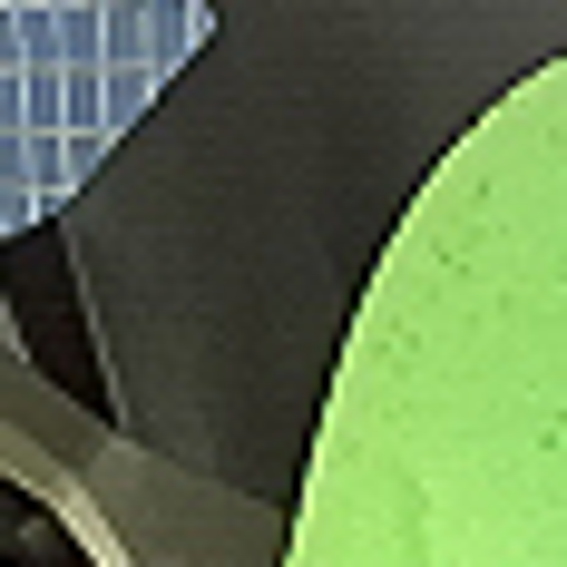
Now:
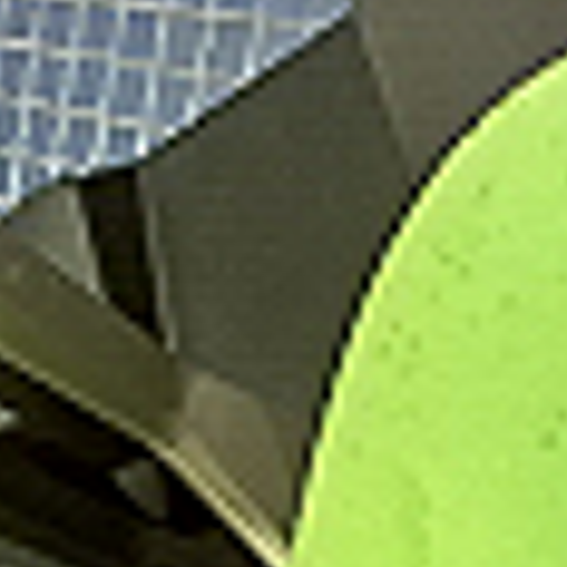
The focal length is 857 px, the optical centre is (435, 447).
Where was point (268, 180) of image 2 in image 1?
[185, 217]
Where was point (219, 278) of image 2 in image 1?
[157, 335]
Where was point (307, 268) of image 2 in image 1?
[238, 317]
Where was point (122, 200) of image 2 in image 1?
[49, 259]
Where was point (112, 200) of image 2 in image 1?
[38, 262]
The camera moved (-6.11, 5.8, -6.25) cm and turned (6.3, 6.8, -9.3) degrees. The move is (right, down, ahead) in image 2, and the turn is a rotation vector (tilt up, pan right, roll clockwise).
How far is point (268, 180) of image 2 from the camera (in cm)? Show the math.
In image 1: (185, 217)
Lens distortion: small
Corrected for the turn = (185, 217) rotated by (-6.3, -6.8, 9.3) degrees = (113, 262)
Disparity in x = 113 - 268 = -155 px
Pixels from centre = 113 - 435 = -322 px
Depth = (focal length * move right - pixels from centre * move ahead) / disparity = (857 * (-6.11) - (-322) * (-6.25)) / (-155) = (-5236.27 - 2012.5) / (-155) = -7248.77 / (-155) = 46.8 cm
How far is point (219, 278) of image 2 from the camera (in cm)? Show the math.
In image 1: (157, 335)
Lens distortion: small
Corrected for the turn = (157, 335) rotated by (-6.3, -6.8, 9.3) degrees = (59, 373)
Disparity in x = 59 - 219 = -160 px
Pixels from centre = 59 - 435 = -376 px
Depth = (focal length * move right - pixels from centre * move ahead) / disparity = (857 * (-6.11) - (-376) * (-6.25)) / (-160) = (-5236.27 - 2350) / (-160) = -7586.27 / (-160) = 47.4 cm
